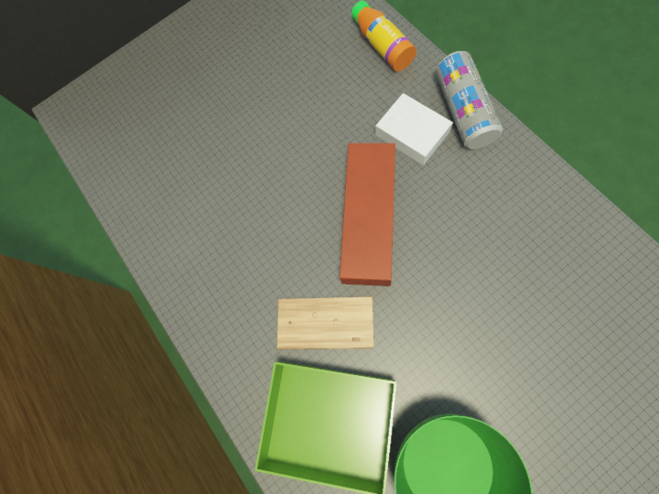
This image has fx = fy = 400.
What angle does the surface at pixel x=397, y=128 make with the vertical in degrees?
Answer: Roughly 90 deg
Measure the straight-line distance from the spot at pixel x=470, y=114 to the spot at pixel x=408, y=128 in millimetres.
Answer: Roughly 84 millimetres
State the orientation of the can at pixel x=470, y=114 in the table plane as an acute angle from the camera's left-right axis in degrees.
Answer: Roughly 76 deg
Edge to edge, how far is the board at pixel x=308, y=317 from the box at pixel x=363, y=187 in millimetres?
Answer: Roughly 16 millimetres
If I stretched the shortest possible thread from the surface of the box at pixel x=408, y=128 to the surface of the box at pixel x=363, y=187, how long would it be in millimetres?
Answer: Roughly 14 millimetres
